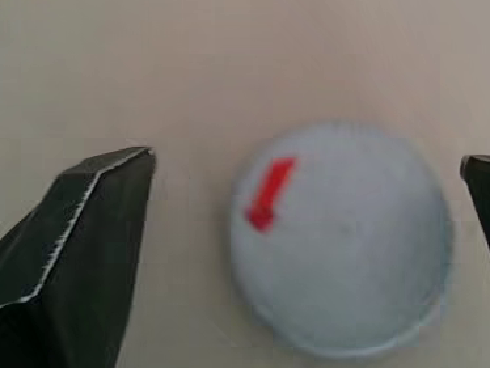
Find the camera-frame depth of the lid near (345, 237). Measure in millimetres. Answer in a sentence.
The camera sees the lid near (345, 237) at a depth of 109 millimetres.
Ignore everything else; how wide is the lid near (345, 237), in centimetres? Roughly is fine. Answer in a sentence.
The true width of the lid near (345, 237) is 5 centimetres.
